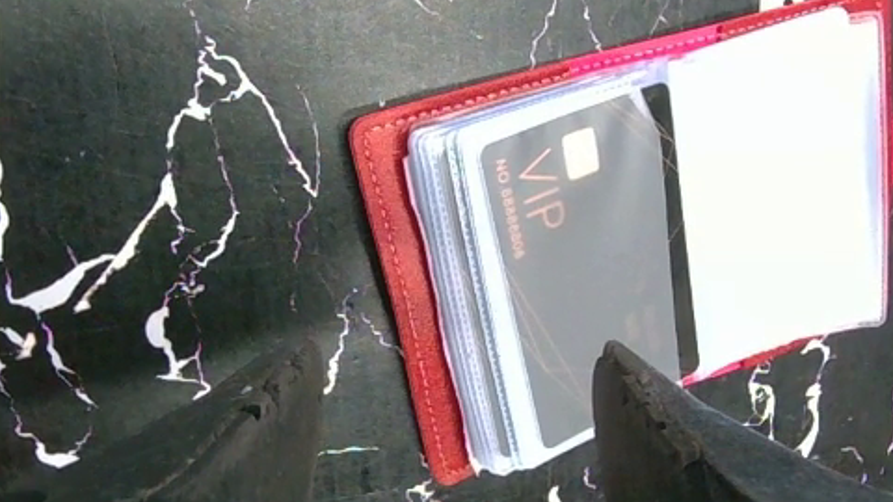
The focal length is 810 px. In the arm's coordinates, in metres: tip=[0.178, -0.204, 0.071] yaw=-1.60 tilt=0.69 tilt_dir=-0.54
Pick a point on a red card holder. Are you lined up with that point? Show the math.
Red card holder: pixel (380, 131)
Spot straight below the gripper: (375, 271)
Offset right in the image ≈ 0.002 m
Offset up in the image ≈ 0.034 m
Image right, in the arm's axes = (cos(yaw), sin(yaw)) = (cos(-1.60), sin(-1.60)) = (-0.029, -1.000)
Image up, in the arm's axes = (-sin(yaw), cos(yaw)) = (1.000, -0.029)
Move = offset right × image right + offset up × image up = 0.002 × (-0.029, -1.000) + 0.034 × (1.000, -0.029) = (0.034, -0.003) m
New position = tip + move = (0.178, -0.204) + (0.034, -0.003) = (0.212, -0.207) m
Length of the move = √(0.034² + (-0.003)²) = 0.034 m
Lined up (within 0.02 m)? 0.034 ≥ 0.02, so no
